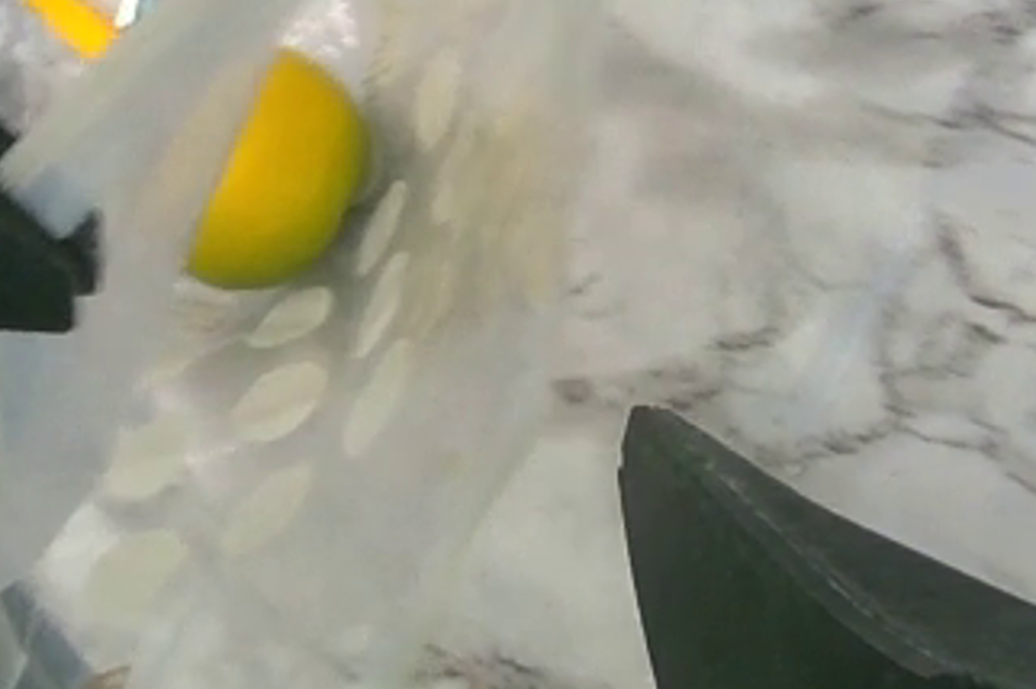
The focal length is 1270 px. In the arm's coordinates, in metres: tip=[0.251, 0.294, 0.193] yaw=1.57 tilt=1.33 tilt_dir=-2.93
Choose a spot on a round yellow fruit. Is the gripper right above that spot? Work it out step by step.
Round yellow fruit: pixel (275, 172)
Going straight down, the gripper lands at: (849, 588)
Offset right in the picture ≈ -0.126 m
Offset up in the picture ≈ 0.124 m
Picture right, in the arm's axes = (cos(yaw), sin(yaw)) = (cos(1.57), sin(1.57)) = (0.001, 1.000)
Picture up, in the arm's axes = (-sin(yaw), cos(yaw)) = (-1.000, 0.001)
Move = offset right × picture right + offset up × picture up = -0.126 × (0.001, 1.000) + 0.124 × (-1.000, 0.001) = (-0.124, -0.126) m
New position = tip + move = (0.251, 0.294) + (-0.124, -0.126) = (0.127, 0.168) m
Length of the move = √((-0.124)² + (-0.126)²) = 0.177 m
Lined up (within 0.02 m)? 0.177 ≥ 0.02, so no
